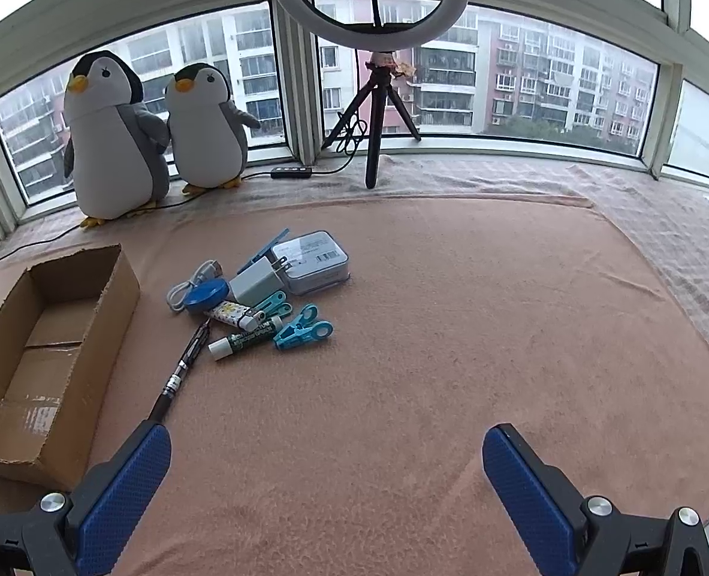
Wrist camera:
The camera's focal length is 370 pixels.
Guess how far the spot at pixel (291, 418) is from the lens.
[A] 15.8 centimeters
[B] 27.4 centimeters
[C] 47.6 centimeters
B
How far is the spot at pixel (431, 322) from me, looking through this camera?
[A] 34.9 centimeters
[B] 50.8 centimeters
A
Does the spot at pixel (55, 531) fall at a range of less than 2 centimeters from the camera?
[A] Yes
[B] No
B
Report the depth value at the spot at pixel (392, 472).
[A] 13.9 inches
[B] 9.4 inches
B
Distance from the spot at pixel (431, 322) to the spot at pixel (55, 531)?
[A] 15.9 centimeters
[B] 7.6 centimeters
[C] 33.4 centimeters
C
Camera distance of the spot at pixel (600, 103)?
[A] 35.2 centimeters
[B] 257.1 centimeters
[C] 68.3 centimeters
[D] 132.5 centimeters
C
